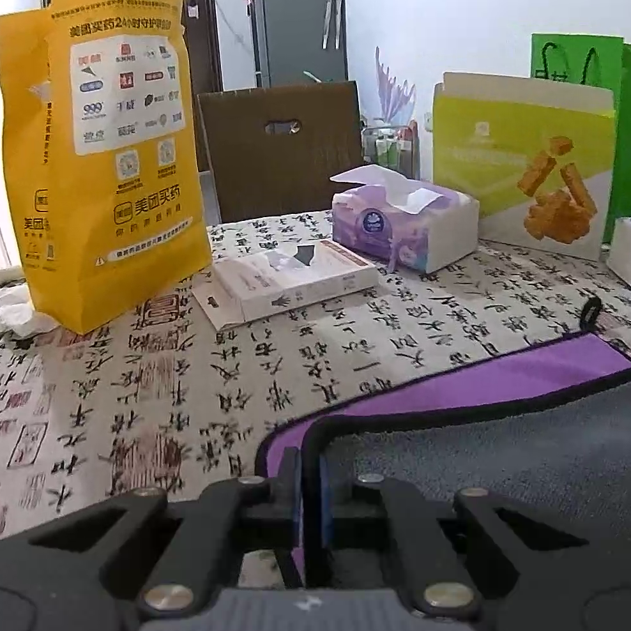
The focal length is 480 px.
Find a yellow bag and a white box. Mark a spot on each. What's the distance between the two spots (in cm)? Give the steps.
Yellow bag: pixel (109, 227), depth ≈ 36.8 cm
White box: pixel (258, 285), depth ≈ 40.6 cm
Difference across the image ≈ 13.3 cm
Depth difference = 40.6 - 36.8 = 3.8 cm
Distance = sqrt(difference across the image^2 + depth difference^2) = sqrt(13.3^2 + 3.8^2) = 13.8 cm
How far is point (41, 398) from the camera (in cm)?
32.4
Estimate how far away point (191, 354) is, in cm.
36.3
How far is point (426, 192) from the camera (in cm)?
45.0
